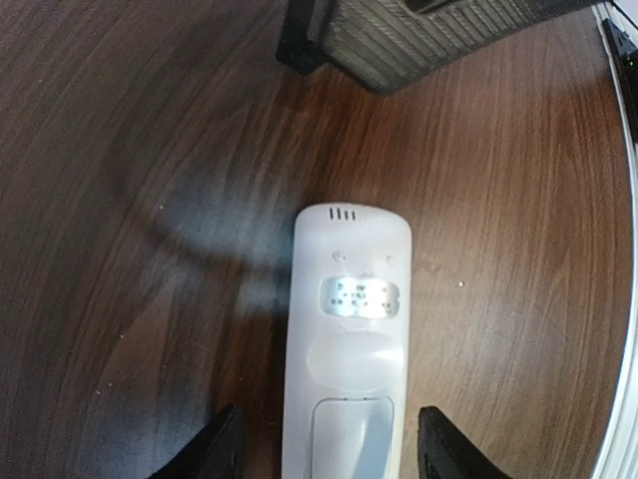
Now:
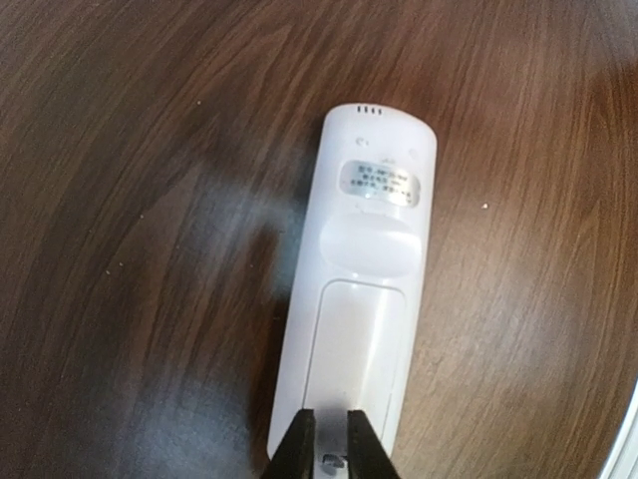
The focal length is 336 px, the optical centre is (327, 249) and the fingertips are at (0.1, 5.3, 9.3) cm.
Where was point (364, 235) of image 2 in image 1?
[349, 353]
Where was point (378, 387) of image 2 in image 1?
out of view
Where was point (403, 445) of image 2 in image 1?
out of view
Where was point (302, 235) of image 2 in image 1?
[286, 350]
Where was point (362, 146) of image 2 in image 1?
[339, 261]
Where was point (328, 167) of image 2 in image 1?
[306, 285]
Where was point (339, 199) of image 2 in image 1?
[321, 320]
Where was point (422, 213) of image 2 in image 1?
[402, 318]
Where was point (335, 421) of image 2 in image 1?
out of view
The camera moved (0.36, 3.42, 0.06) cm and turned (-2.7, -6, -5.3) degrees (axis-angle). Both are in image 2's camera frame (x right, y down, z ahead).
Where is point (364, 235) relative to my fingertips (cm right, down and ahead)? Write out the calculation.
In image 1: (349, 353)
Lens distortion: small
With the camera's turn undone = (349, 353) rotated by (2.7, 6, 5.3) degrees = (375, 340)
Disparity in y = 340 - 235 = 105 px
Pixels from centre = 340 - 249 = 91 px
Depth = (focal length * move down - pixels from centre * move ahead) / disparity = (336 * 3.42 - 91 * 0.06) / 105 = (1149.12 - 5.46) / 105 = 1143.66 / 105 = 10.9 cm
Right of the camera = (x - centre x) * depth / focal length = (364 - 327) * 10.9 / 336 = 1.2 cm
Down from the camera = (y - centre y) * depth / focal length = (235 - 249) * 10.9 / 336 = -0.5 cm
From the fingertips = (right, down, depth) - fingertips = (1.2, -0.5, 10.9) - (0.1, 5.3, 9.3) = (1.1, -5.8, 1.6) cm
Between the fingers? no
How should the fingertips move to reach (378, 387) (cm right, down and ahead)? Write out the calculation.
In image 1: out of view, so can't triangulate
Estimated depth ~ 9.8 cm
Right of the camera ~ 1.6 cm
Down from the camera ~ 4.3 cm
From the fingertips = (right, down, depth) - fingertips = (1.6, 4.3, 9.8) - (0.1, 5.3, 9.3) = (1.5, -1.0, 0.5) cm
Between the fingers? maybe
